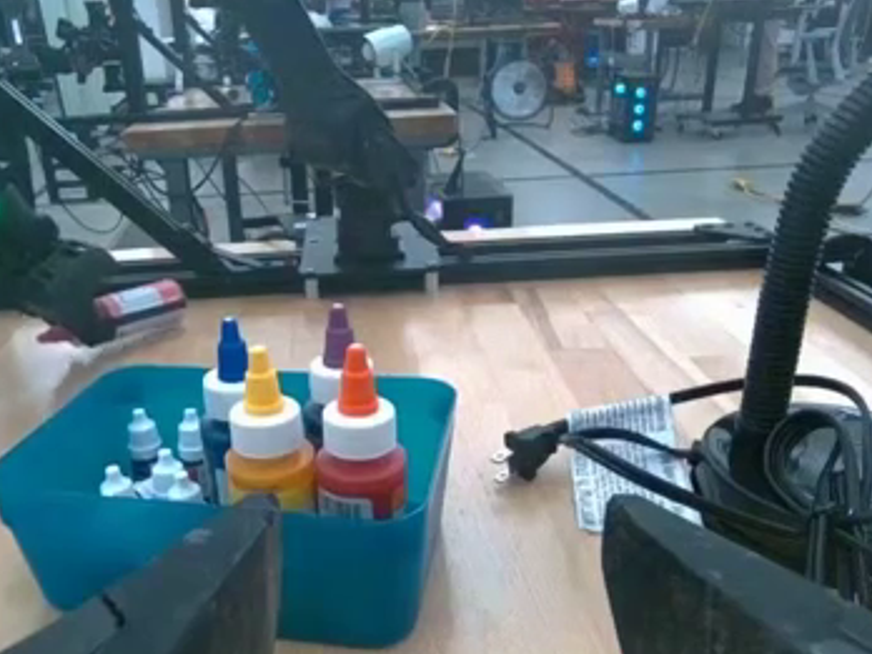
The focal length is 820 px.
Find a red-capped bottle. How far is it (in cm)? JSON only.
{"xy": [359, 467], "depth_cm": 29.8}
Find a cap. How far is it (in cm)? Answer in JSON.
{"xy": [266, 417], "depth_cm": 29.6}
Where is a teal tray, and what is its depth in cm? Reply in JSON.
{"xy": [88, 534], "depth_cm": 31.9}
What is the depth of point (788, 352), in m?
0.369
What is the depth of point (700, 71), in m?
4.022
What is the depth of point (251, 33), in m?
0.616
